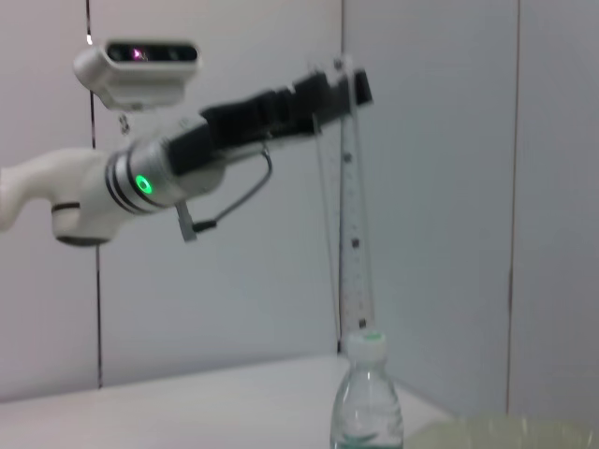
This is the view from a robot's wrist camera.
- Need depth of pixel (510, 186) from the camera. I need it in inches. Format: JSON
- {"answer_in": 25.7}
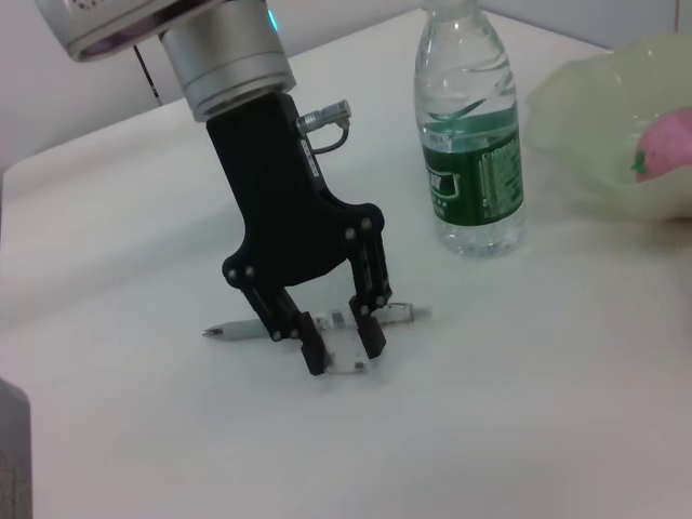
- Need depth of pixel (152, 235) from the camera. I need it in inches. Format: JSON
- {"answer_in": 21.9}
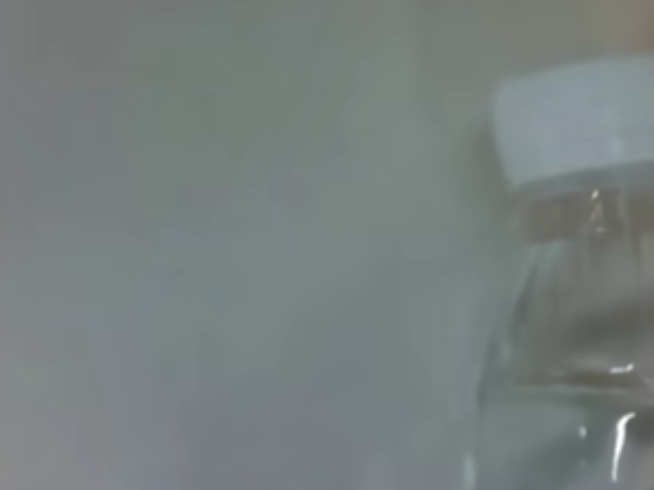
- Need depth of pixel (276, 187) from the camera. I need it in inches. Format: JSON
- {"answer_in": 9.4}
